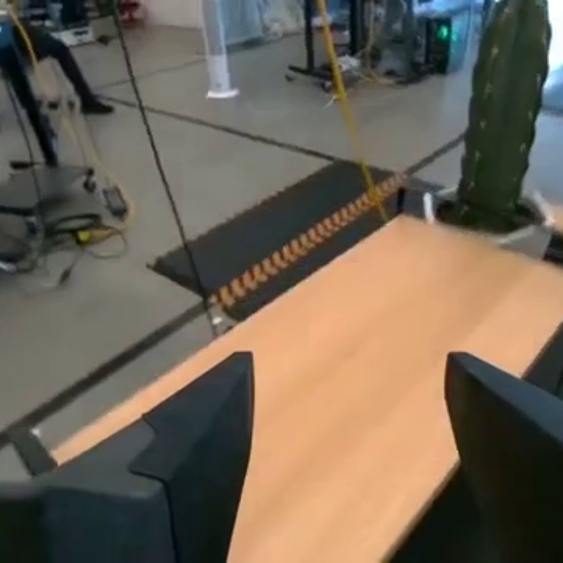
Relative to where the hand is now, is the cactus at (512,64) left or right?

Right.

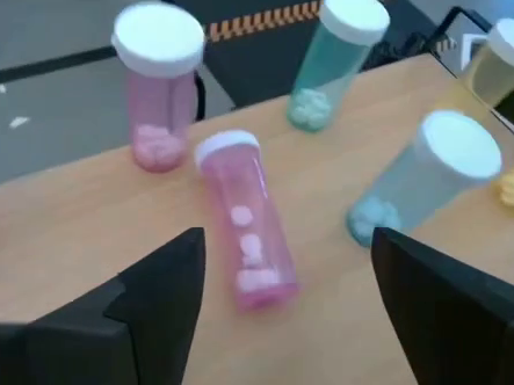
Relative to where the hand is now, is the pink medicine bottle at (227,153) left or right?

Left.

